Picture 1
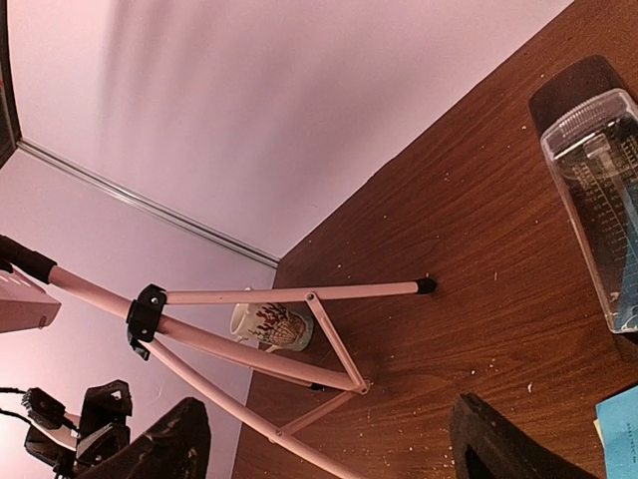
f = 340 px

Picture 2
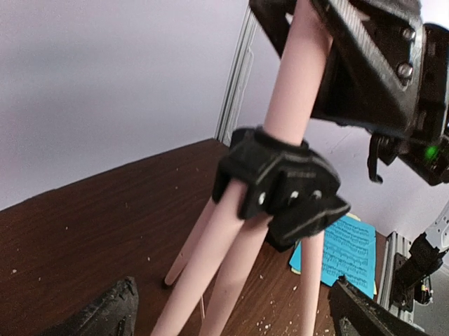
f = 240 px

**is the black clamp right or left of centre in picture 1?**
Left.

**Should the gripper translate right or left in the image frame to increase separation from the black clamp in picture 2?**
Left.

